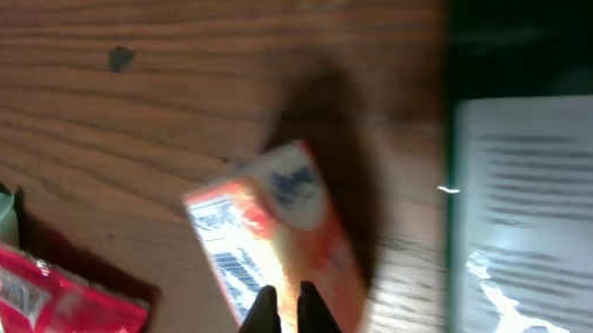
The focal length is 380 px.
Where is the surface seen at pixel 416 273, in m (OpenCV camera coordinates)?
(0.045, 0.040, 0.143)

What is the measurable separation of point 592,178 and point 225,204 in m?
0.101

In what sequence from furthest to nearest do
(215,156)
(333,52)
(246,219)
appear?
(215,156) → (333,52) → (246,219)

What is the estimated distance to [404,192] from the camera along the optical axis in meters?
0.137

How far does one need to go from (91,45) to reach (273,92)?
95 millimetres

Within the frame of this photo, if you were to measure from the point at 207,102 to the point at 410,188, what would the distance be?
3.45 inches

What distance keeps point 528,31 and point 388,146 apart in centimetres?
5.2

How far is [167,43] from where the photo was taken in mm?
156

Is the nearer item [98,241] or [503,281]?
[503,281]

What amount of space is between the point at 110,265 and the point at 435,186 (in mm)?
178

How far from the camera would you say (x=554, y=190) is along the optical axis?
0.358 feet

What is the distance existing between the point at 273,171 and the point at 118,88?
0.330ft

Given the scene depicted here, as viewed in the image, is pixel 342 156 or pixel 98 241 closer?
pixel 342 156

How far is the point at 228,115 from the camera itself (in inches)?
6.10

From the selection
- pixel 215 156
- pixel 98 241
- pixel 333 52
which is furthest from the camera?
pixel 98 241

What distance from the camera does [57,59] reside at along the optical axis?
0.596 feet

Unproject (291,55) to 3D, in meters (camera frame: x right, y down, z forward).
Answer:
(-0.002, -0.041, 0.139)

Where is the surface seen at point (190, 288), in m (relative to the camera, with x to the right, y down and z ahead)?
(-0.054, 0.063, 0.189)

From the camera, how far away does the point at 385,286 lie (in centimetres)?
14.9

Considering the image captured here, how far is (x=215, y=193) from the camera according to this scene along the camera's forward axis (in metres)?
0.111

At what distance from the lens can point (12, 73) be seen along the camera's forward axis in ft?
0.644

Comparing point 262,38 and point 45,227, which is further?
point 45,227

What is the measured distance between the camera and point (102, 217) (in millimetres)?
199
